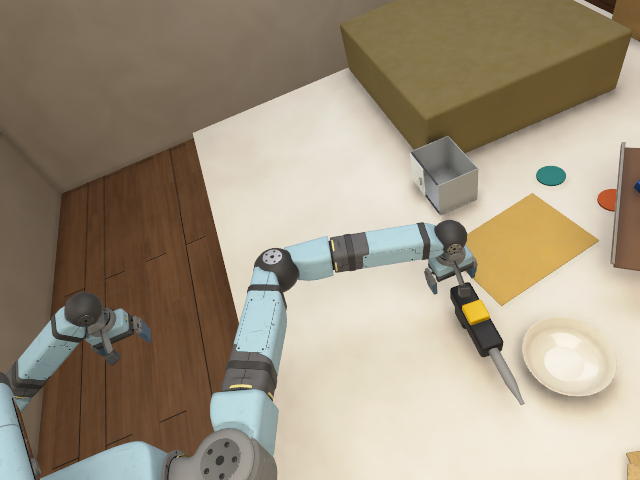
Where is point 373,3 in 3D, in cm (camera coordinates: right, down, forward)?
(36.7, -162.1, 307.7)

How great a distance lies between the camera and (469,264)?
1.08 m

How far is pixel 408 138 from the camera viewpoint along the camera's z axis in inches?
63.86

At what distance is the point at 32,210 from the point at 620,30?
10.417ft

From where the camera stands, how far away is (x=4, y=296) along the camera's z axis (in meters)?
2.30

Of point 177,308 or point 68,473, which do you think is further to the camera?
point 177,308

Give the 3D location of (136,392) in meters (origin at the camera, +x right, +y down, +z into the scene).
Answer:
(-0.879, 0.730, 2.149)

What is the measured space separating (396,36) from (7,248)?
7.574 feet

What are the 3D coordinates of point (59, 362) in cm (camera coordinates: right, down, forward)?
(-59.9, 28.2, 103.2)

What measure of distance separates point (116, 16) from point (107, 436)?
7.553ft

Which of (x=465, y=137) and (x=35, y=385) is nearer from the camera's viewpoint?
(x=35, y=385)

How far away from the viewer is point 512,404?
3.401 feet

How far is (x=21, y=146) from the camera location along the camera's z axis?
2995 mm

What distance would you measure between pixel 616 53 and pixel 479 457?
132.0cm

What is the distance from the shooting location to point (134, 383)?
2182mm

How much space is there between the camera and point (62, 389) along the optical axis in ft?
7.42

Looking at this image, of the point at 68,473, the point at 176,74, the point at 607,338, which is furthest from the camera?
the point at 176,74

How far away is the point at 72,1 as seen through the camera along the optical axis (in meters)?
2.52

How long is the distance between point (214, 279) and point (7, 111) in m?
1.75

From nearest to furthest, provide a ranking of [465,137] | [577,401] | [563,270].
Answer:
1. [577,401]
2. [563,270]
3. [465,137]

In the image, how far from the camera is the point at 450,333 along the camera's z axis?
117.6 centimetres

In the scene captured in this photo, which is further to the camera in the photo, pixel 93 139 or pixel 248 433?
pixel 93 139

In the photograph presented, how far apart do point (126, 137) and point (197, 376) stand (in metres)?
1.91
